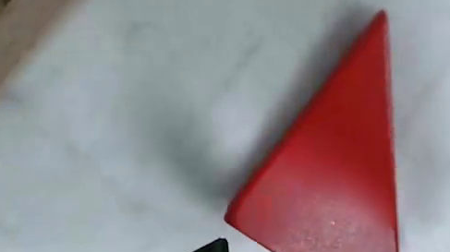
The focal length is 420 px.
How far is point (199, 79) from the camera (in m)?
0.11
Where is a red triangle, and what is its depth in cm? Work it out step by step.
Location: (339, 193)
Edges: (247, 179), (394, 171)
Size in pixels = √((394 − 247)² + (179 − 171)²) = 147 px
Real size ≈ 4.1 cm
Distance = focal length × real size / size in pixels = 420 × 4.1 / 147 = 11.7 cm
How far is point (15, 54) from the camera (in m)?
0.11
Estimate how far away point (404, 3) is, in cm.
10.1
